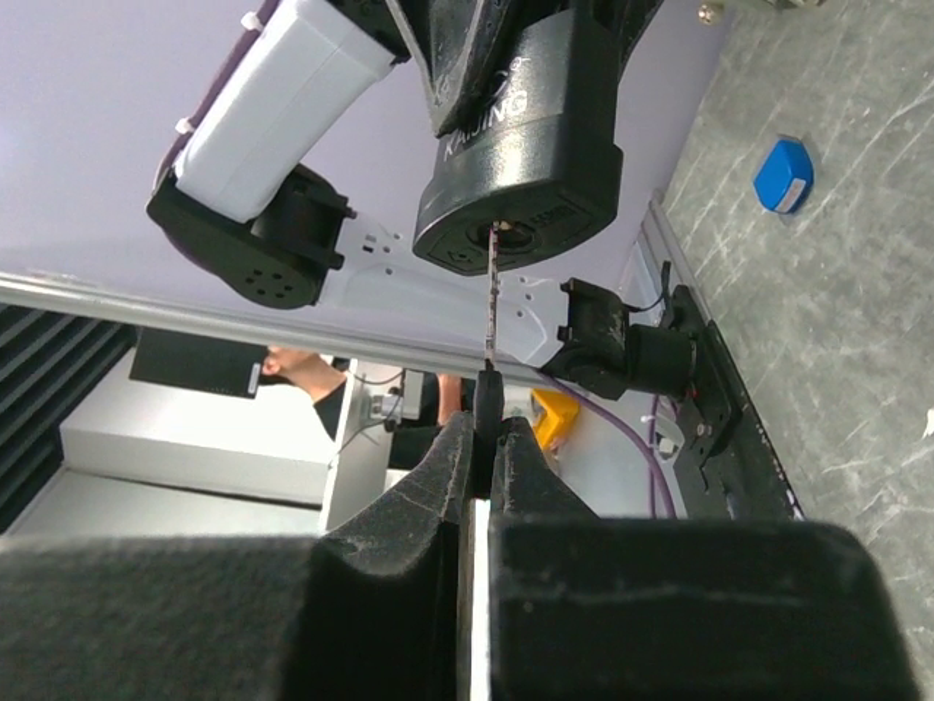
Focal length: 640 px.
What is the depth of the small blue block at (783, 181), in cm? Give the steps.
Actual size ≈ 4.9 cm
Opposite edges: (769, 207), (803, 148)
Size in the image = √((803 - 769)² + (207 - 148)²) = 68 px
Distance = focal length · actual size / size in the image = 640 · 4.9 / 68 = 46.1 cm
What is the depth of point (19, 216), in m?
0.80
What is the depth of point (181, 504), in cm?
339.2
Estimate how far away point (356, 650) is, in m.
0.04
